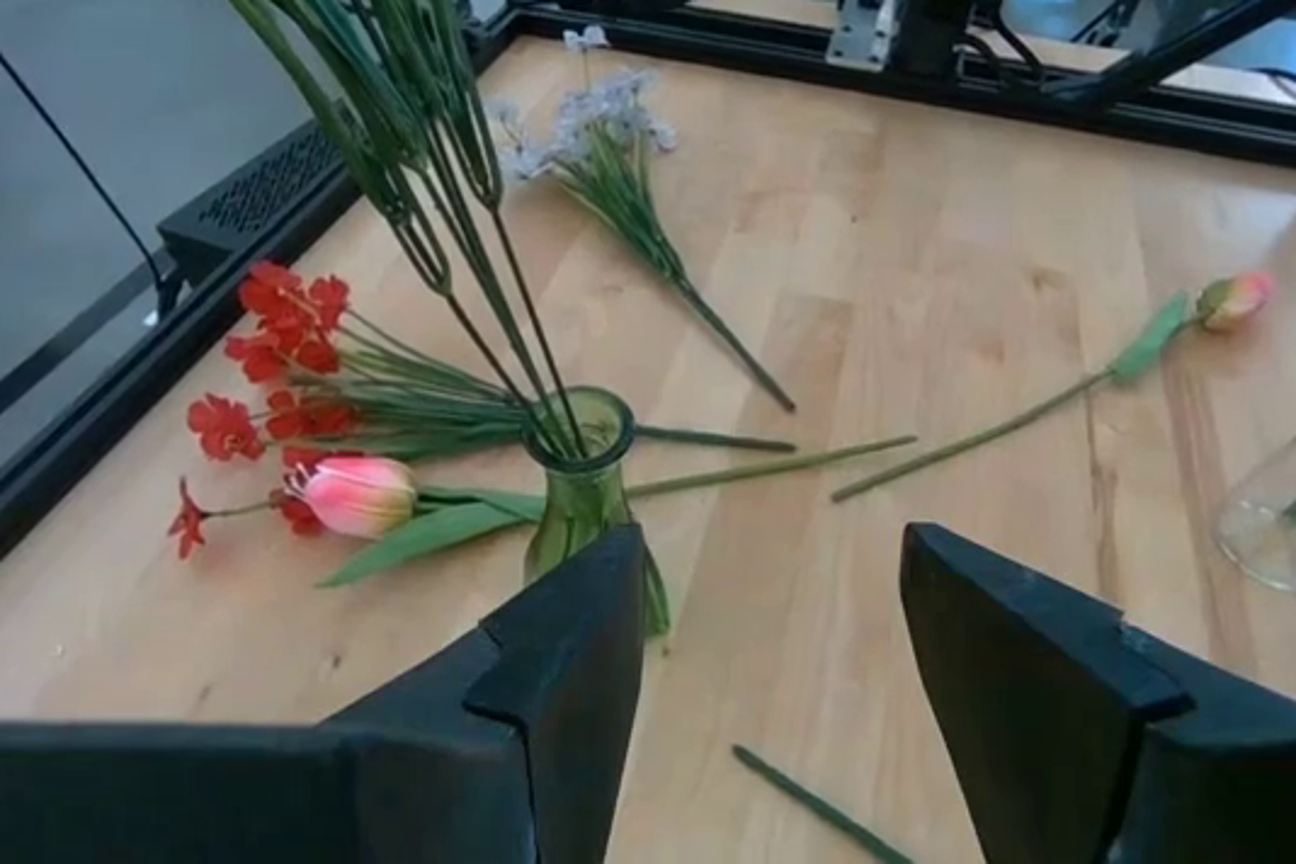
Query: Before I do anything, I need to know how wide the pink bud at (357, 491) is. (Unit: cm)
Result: 3.4 cm
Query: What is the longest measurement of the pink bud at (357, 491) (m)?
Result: 0.050 m
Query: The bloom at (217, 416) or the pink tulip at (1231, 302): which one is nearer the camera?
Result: the bloom
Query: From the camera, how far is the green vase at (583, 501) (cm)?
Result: 26.9 cm
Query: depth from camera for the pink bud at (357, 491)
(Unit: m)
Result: 0.344 m
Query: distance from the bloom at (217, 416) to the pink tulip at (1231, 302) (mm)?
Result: 582 mm
